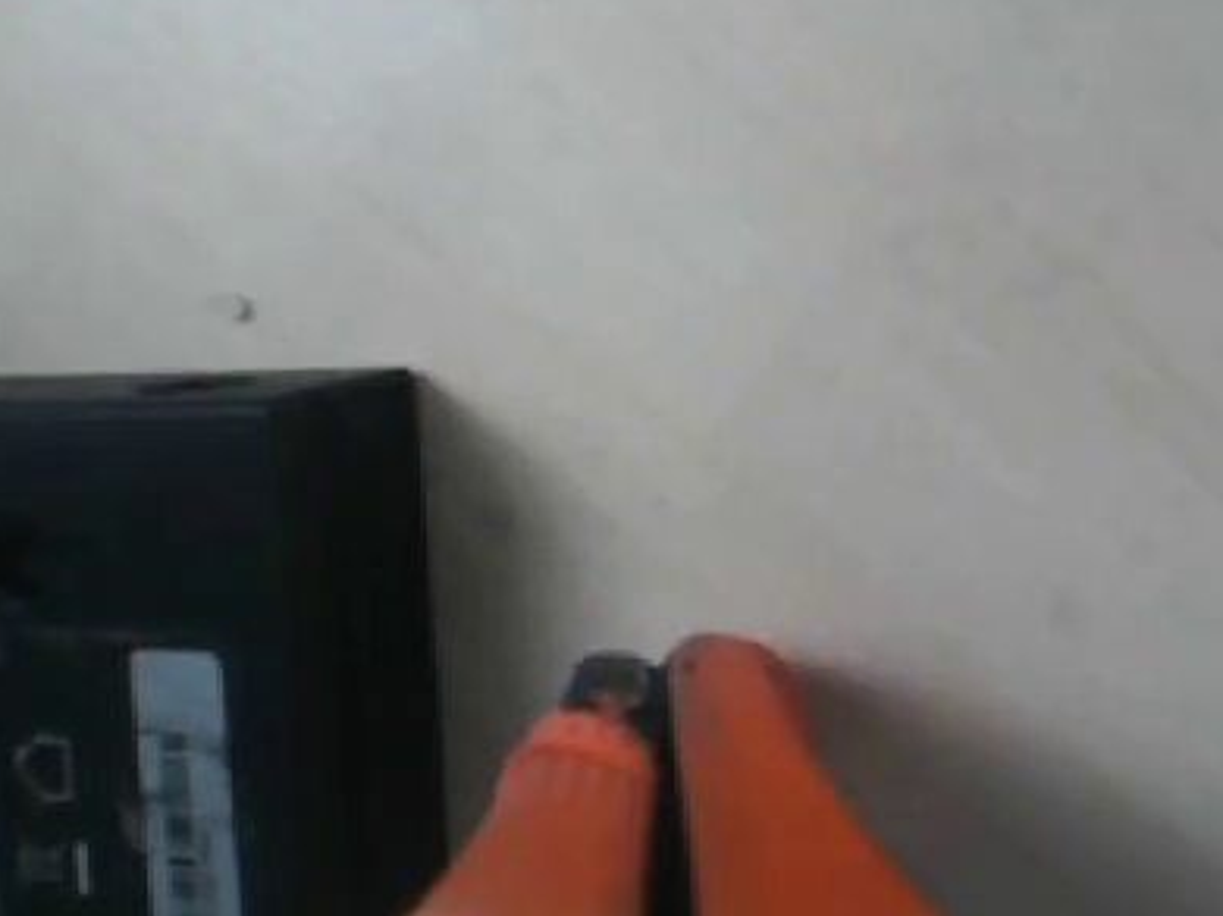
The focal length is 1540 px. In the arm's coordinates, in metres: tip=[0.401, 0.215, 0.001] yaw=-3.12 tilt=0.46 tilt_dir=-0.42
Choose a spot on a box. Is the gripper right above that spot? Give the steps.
Box: pixel (120, 729)
Where the gripper would land: (734, 698)
Error right in the image ≈ -0.043 m
Error up in the image ≈ 0.000 m
Image right, in the arm's axes = (cos(yaw), sin(yaw)) = (cos(-3.12), sin(-3.12)) = (-1.000, -0.022)
Image up, in the arm's axes = (-sin(yaw), cos(yaw)) = (0.022, -1.000)
Move = error right · image right + error up · image up = -0.043 · (-1.000, -0.022) + 0.000 · (0.022, -1.000) = (0.043, 0.001) m
Goal = tip + move = (0.401, 0.215) + (0.043, 0.001) = (0.444, 0.216) m
Length of the move = √(0.043² + 0.001²) = 0.043 m
Lined up (within 0.02 m)? 0.043 ≥ 0.02, so no
